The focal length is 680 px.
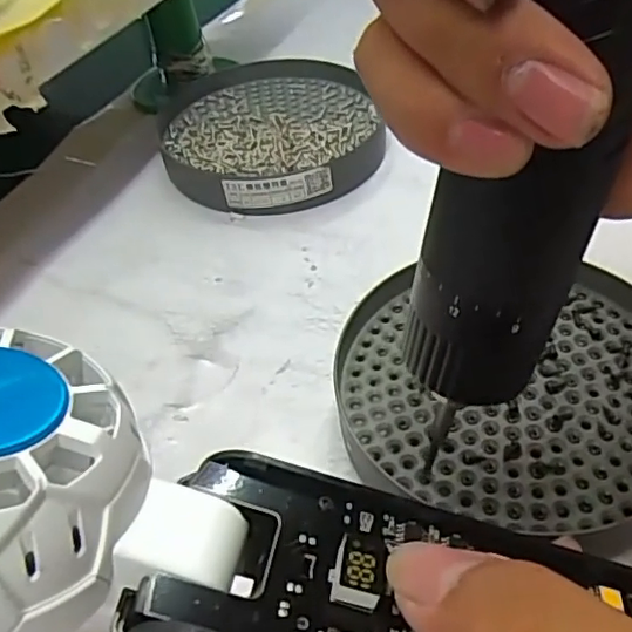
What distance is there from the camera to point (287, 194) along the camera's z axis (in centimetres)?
30.5

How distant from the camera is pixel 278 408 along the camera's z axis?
237 millimetres

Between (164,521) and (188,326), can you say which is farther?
(188,326)

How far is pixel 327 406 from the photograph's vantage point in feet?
0.774

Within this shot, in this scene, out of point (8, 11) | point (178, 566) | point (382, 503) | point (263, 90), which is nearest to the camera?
point (178, 566)

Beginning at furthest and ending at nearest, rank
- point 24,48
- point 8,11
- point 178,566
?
1. point 8,11
2. point 24,48
3. point 178,566

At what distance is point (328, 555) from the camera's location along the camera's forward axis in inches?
5.53

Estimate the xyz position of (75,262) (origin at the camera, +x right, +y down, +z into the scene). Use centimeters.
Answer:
(-10.3, -2.4, 29.9)

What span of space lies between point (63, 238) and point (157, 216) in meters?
0.042

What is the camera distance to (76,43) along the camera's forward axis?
0.275 metres

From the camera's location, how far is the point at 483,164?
0.391ft

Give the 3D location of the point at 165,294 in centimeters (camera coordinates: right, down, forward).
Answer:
(-6.0, -0.9, 28.0)

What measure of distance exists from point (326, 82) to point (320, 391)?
20.4 centimetres

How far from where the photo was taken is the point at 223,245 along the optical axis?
0.986 ft

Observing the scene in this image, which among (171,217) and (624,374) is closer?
(624,374)

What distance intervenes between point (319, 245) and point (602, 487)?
152 millimetres

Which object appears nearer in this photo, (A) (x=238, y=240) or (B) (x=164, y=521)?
(B) (x=164, y=521)

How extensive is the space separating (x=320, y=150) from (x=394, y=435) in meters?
0.161

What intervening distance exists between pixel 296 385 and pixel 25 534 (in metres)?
0.134

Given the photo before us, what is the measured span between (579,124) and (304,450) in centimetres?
15.0

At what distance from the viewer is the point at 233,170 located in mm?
317

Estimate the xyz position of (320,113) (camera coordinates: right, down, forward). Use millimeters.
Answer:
(3, -106, 351)

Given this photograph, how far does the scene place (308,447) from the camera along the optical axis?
0.226 meters
